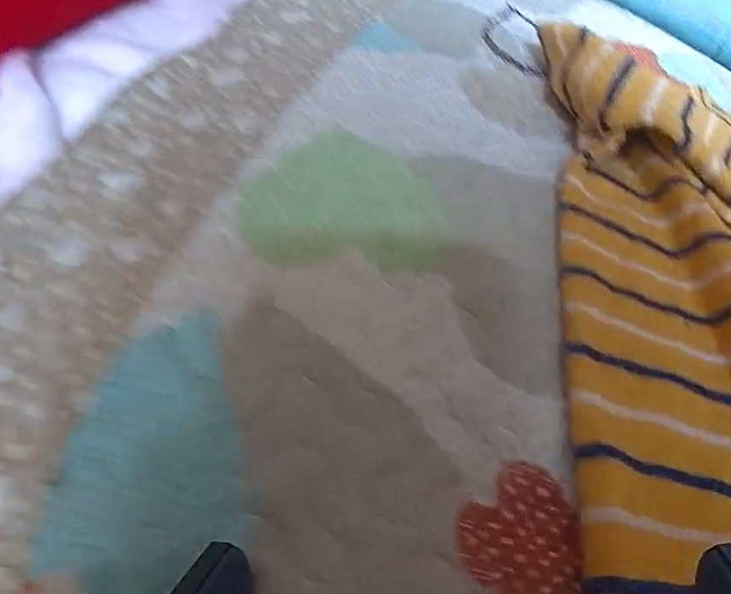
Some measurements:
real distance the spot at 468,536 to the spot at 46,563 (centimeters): 11.1
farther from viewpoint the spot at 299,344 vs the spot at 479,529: spot at 299,344
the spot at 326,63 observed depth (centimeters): 28.1
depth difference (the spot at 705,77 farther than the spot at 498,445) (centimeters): 28.4
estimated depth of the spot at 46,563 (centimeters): 10.1
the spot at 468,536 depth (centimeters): 12.5
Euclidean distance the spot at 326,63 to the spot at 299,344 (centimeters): 19.2
